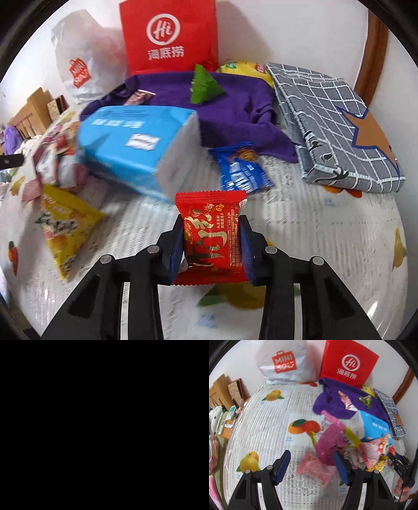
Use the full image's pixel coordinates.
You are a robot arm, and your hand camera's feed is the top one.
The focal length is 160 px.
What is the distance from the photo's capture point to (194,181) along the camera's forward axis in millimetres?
166

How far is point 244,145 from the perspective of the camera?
6.86 inches

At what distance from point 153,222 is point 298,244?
13.5 centimetres

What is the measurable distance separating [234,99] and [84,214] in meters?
0.29

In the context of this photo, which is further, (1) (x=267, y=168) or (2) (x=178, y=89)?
(2) (x=178, y=89)

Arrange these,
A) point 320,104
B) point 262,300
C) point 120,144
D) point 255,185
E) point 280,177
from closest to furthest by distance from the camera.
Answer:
point 262,300, point 120,144, point 255,185, point 280,177, point 320,104

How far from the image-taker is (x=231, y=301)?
0.09 meters

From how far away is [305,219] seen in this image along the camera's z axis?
136 mm

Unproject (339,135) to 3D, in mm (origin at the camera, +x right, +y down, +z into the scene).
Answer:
(198, -64, 186)

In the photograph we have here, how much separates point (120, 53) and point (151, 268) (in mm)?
512

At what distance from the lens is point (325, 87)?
26.5cm

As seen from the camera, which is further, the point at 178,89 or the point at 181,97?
the point at 178,89

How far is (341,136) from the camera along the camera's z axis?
7.44 inches

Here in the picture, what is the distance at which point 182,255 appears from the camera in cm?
9.6

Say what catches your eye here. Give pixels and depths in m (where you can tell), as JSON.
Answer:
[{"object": "purple cloth", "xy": [234, 112], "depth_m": 0.238}, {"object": "red snack packet", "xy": [211, 219], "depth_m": 0.106}, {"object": "yellow packet", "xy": [65, 224]}, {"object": "blue tissue pack", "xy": [135, 141], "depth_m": 0.119}, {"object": "folded grey checked cloth", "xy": [334, 125], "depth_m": 0.204}, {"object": "green triangular snack", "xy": [203, 86], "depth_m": 0.242}]

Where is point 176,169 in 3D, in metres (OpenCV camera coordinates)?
(-0.031, -0.007, 0.140)

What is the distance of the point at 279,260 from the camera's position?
6.7cm

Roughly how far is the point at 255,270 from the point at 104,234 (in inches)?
5.55
